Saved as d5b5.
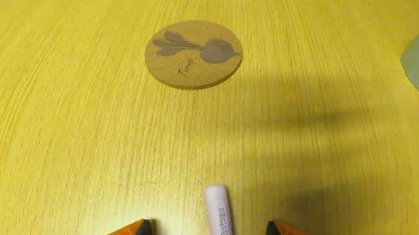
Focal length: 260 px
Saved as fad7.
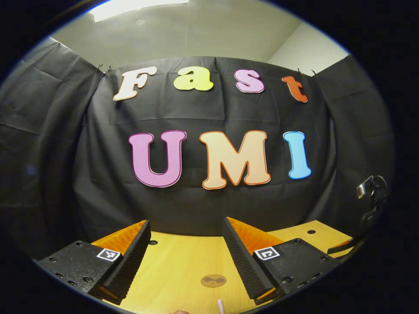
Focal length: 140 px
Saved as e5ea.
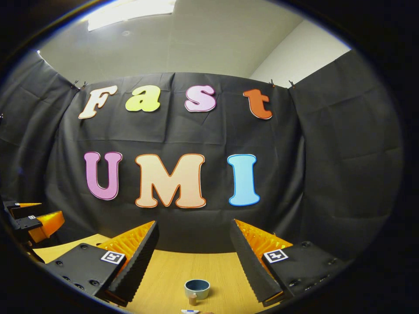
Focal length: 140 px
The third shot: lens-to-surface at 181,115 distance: 853 mm
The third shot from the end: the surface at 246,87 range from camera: 201 mm
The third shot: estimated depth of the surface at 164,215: 642 mm
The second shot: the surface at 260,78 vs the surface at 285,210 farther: the surface at 260,78
